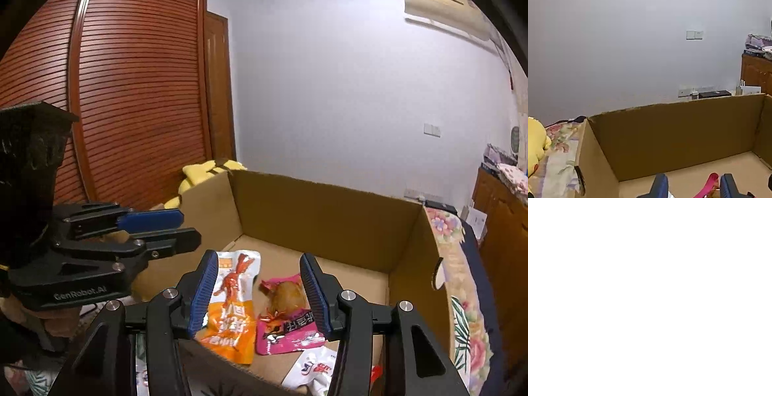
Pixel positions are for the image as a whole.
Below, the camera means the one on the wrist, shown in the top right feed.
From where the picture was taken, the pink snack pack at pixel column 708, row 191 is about 9.2 inches away.
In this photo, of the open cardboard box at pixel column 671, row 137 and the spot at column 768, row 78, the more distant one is the spot at column 768, row 78.
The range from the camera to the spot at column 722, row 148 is 12.7 inches.
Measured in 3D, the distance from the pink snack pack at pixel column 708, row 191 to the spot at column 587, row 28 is 67.6 inches.
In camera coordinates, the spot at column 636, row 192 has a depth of 11.0 inches.
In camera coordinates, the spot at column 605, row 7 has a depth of 62.5 inches.
